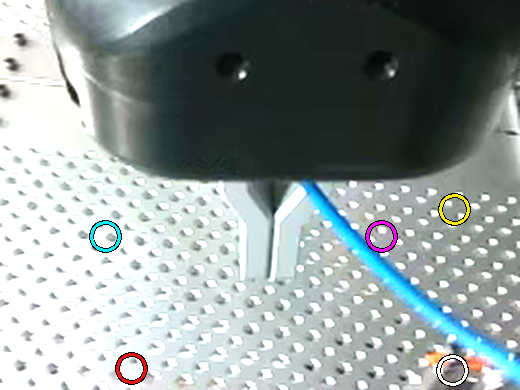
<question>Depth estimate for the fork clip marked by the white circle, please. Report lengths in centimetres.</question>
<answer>Roughly 26.8 centimeters.</answer>
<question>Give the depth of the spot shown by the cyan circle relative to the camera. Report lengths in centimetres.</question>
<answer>Around 46.4 centimeters.</answer>
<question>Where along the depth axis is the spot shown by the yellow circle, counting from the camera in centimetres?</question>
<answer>Approximately 51.2 centimeters.</answer>
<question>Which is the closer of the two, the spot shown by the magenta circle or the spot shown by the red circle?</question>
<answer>Should be the spot shown by the red circle.</answer>
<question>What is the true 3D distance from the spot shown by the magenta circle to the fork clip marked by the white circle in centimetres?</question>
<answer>About 22.6 centimeters apart.</answer>
